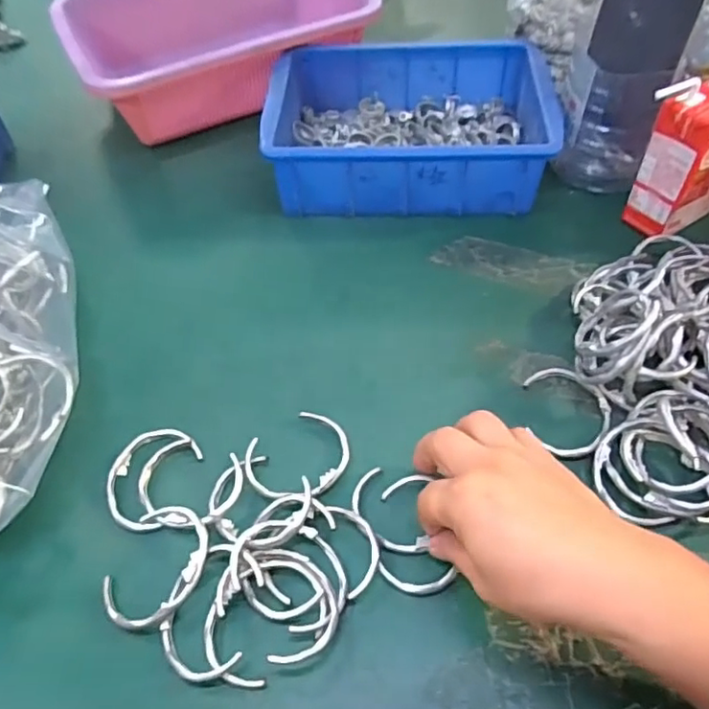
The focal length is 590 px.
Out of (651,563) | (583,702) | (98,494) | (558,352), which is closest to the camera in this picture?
(651,563)

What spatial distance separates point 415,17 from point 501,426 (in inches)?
24.80

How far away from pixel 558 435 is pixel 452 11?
0.599 meters

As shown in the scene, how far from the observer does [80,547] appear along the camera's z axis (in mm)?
352

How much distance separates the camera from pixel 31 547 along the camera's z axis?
35.5 cm

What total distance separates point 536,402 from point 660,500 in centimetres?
9.5

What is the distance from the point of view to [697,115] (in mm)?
405

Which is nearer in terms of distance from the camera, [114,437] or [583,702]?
[583,702]

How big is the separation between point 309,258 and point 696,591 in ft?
1.175

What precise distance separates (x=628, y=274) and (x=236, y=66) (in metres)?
0.398

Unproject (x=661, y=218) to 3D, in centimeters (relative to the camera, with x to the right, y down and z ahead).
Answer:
(24.3, -10.7, 46.6)

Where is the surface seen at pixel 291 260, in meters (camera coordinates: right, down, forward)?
(-0.053, -0.080, 0.496)

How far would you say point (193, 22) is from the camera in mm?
698

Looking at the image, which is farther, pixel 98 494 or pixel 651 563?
pixel 98 494

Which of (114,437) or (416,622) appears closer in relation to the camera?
(416,622)

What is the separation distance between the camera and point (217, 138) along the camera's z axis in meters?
0.613

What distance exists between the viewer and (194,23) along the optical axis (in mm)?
700

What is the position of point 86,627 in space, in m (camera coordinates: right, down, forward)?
(-0.148, 0.151, 0.325)

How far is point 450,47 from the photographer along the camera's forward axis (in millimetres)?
553

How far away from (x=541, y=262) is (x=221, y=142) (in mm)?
349

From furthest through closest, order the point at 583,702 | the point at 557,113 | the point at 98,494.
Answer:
the point at 557,113, the point at 98,494, the point at 583,702

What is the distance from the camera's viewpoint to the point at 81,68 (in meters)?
0.532

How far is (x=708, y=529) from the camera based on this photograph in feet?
1.120
